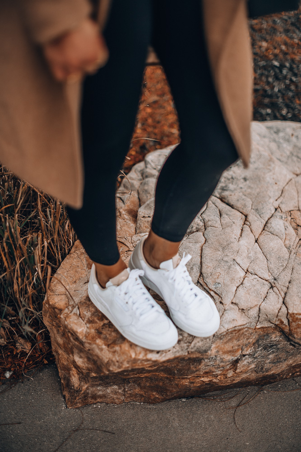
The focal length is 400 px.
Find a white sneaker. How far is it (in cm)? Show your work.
Location: (179, 293)
Endpoints: (136, 245), (214, 332)
Apparent size = √((214 − 136)² + (332 − 245)²) = 117 px
Physical size ≈ 22.5 cm
Distance = focal length × physical size / apparent size = 400 × 22.5 / 117 = 76.9 cm
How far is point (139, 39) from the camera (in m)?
0.52
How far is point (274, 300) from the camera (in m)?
0.87
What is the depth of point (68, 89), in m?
0.49
